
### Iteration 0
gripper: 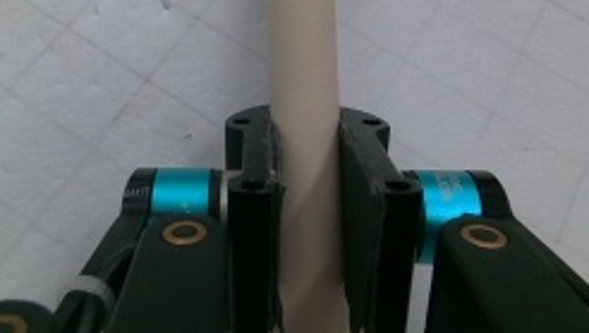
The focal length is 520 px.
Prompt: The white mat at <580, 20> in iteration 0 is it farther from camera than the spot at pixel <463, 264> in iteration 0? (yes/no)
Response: Yes.


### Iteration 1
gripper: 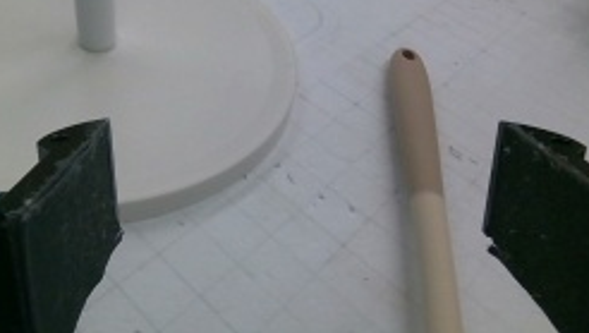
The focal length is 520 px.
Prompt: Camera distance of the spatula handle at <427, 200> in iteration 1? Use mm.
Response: 236


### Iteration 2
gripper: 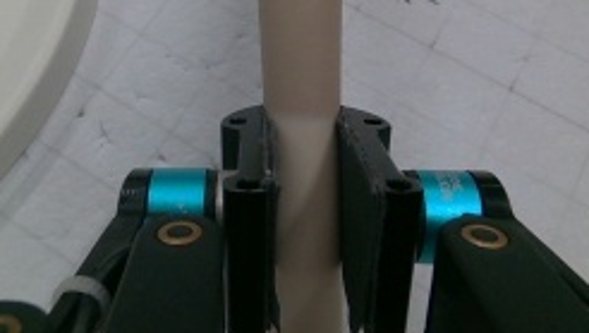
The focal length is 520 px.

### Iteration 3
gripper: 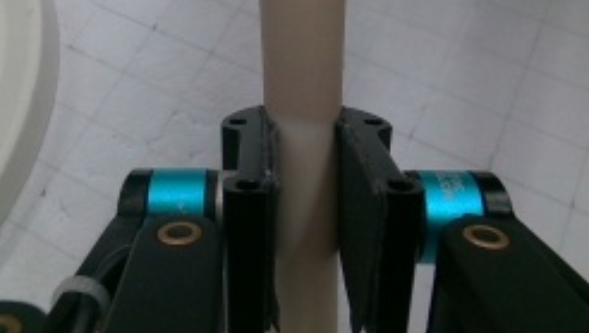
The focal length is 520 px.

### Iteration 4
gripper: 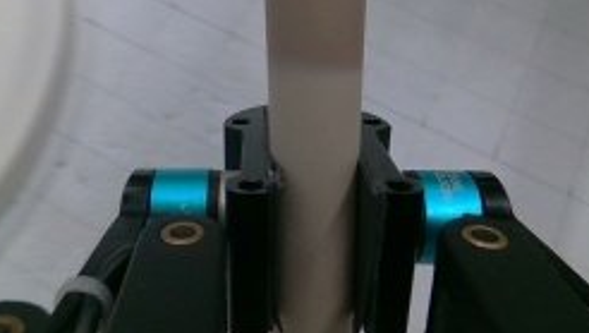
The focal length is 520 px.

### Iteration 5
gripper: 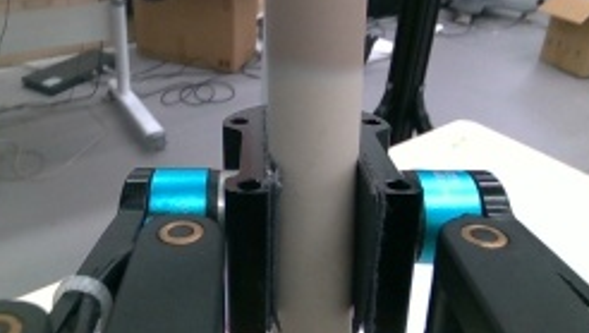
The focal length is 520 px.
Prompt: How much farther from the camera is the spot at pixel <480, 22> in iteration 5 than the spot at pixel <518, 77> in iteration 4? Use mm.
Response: 3214

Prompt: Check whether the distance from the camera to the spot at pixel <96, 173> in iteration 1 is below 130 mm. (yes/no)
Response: Yes.

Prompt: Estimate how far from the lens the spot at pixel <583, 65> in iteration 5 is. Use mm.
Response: 2638

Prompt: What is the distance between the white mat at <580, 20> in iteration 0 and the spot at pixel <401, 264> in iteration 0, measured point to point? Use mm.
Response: 102

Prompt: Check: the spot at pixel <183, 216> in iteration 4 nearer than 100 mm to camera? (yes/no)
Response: Yes.

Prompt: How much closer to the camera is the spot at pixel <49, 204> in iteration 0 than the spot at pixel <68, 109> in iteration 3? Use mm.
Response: 61

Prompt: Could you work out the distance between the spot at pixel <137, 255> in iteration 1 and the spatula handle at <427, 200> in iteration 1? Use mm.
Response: 125

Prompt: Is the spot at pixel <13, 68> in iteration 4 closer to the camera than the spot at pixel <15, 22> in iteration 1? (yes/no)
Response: Yes.

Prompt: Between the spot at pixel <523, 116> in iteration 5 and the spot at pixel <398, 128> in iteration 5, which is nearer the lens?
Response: spot at pixel <398, 128> in iteration 5

